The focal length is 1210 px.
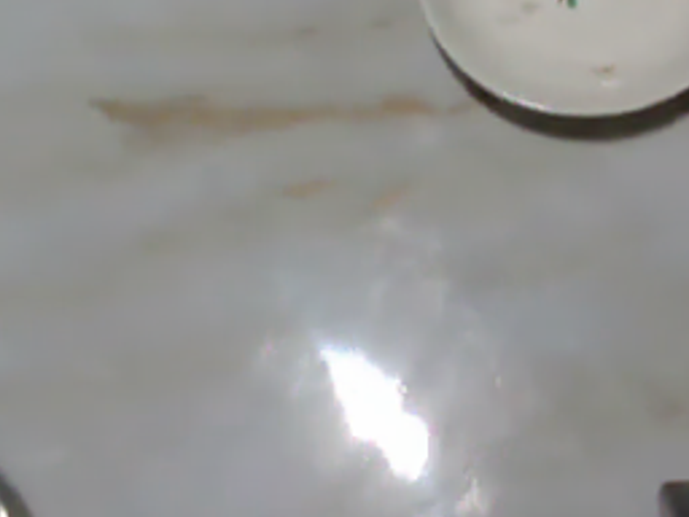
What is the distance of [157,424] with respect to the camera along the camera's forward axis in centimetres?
34.8

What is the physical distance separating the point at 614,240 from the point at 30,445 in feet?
0.565

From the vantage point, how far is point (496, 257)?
1.134 ft

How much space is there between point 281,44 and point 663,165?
11.9 cm

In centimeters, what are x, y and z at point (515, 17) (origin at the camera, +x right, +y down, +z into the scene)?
(5.1, -7.2, 36.0)

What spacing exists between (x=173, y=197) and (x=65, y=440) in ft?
0.242

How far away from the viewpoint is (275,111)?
0.364m

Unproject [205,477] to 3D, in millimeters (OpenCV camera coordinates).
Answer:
(-37, 60, 343)

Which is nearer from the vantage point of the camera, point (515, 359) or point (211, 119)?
point (515, 359)

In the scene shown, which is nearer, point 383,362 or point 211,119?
point 383,362

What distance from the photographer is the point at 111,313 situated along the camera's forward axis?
0.357 metres

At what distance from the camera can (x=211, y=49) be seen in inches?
14.59

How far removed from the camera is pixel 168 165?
36.4 centimetres

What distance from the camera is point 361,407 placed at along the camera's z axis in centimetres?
34.1

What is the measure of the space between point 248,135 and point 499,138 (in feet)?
0.241

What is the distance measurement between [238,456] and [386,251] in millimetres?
70

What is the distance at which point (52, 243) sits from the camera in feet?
1.194

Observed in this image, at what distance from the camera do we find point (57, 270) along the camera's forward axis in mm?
362

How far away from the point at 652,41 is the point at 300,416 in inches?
5.89

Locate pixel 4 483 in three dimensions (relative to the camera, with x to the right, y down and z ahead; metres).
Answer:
(-0.092, 0.061, 0.349)
